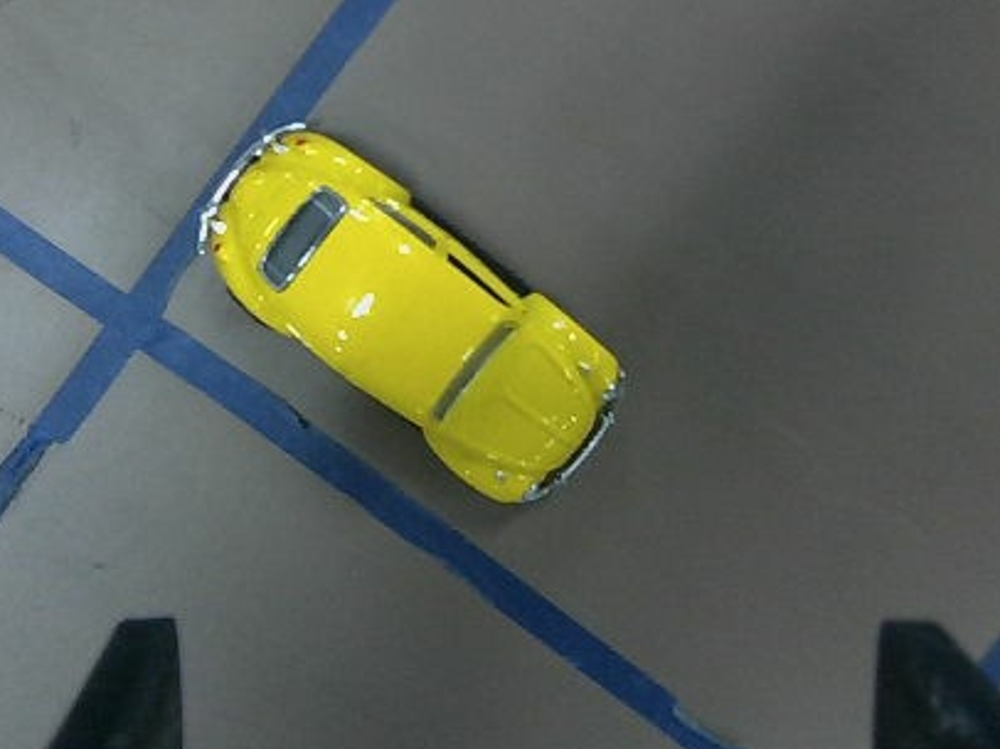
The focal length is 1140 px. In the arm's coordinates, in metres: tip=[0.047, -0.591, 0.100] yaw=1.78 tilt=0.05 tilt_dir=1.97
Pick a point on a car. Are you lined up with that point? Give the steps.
Car: pixel (422, 343)
Going straight down, the gripper lands at: (471, 459)
Offset right in the picture ≈ -0.011 m
Offset up in the picture ≈ 0.027 m
Picture right, in the arm's axes = (cos(yaw), sin(yaw)) = (cos(1.78), sin(1.78)) = (-0.208, 0.978)
Picture up, in the arm's axes = (-sin(yaw), cos(yaw)) = (-0.978, -0.208)
Move = offset right × picture right + offset up × picture up = -0.011 × (-0.208, 0.978) + 0.027 × (-0.978, -0.208) = (-0.024, -0.016) m
Goal = tip + move = (0.047, -0.591) + (-0.024, -0.016) = (0.023, -0.607) m
Distance to move = √((-0.024)² + (-0.016)²) = 0.029 m
Lined up (within 0.02 m)? 0.029 ≥ 0.02, so no
